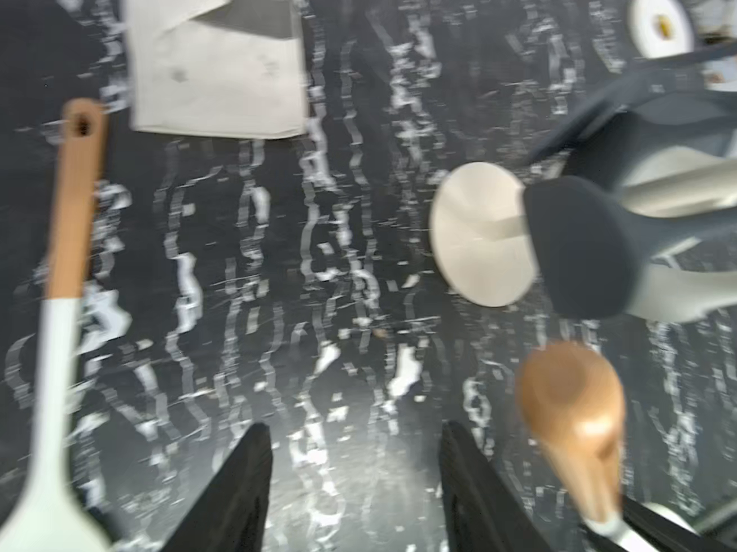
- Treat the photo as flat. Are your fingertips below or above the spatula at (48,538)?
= Above.
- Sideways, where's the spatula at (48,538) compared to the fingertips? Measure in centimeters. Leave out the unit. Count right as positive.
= -17.8
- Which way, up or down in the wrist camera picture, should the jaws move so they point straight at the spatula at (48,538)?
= down
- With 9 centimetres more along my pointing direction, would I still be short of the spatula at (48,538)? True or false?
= False.
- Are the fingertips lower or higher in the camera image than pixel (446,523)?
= Higher.
